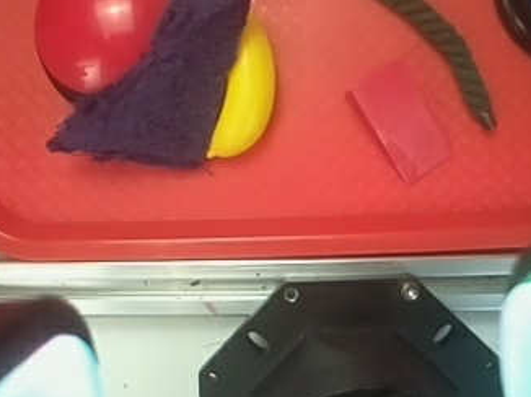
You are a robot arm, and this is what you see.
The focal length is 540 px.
Does the red wedge block located at x=401, y=116 measure less than 6 cm from side to side?
Answer:
yes
How far apart are the red button located at x=101, y=21 and the red wedge block located at x=401, y=116 in real space, point to point in centimetres?
Answer:
15.5
How far is the red tray located at x=300, y=220 located from the purple cloth located at x=160, y=87 in centimetres?
Answer:
10.2
